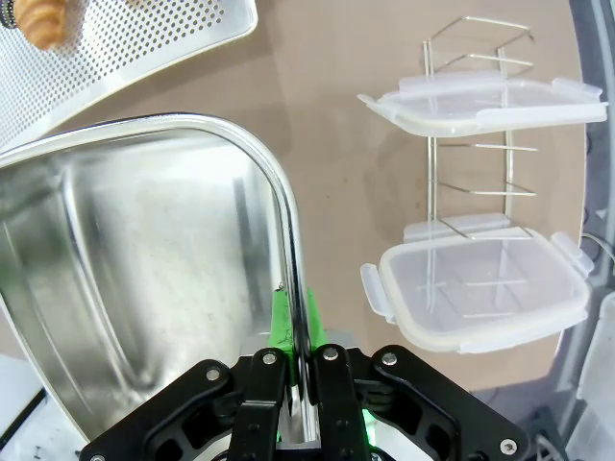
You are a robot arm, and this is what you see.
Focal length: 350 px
Which sits further from the lens, the spot at pixel 367,324 or the spot at pixel 241,40?
Answer:
the spot at pixel 367,324
what's the real distance the spot at pixel 285,109 to the spot at pixel 367,324
Answer:
10.4 inches
In this picture, how far from the camera is the spot at pixel 285,109?
Answer:
13.8 inches
Taking depth into account, what's the distance between the spot at pixel 329,318 and the spot at pixel 241,40?
Answer:
13.1 inches
